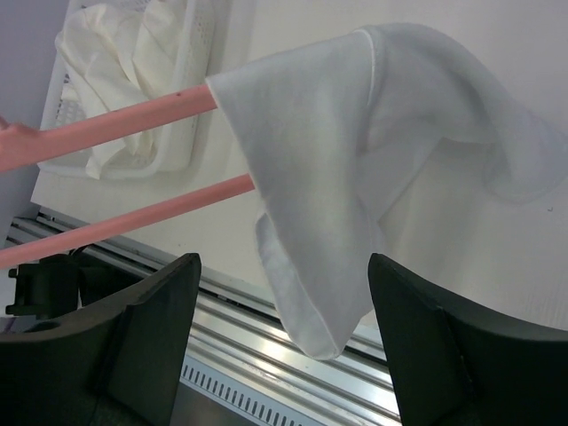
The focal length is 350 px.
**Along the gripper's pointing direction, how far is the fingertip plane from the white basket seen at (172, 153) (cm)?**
29.9

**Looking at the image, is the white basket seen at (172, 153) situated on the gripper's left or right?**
left

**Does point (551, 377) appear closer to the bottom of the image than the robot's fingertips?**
yes

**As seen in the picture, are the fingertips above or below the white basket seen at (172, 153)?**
below

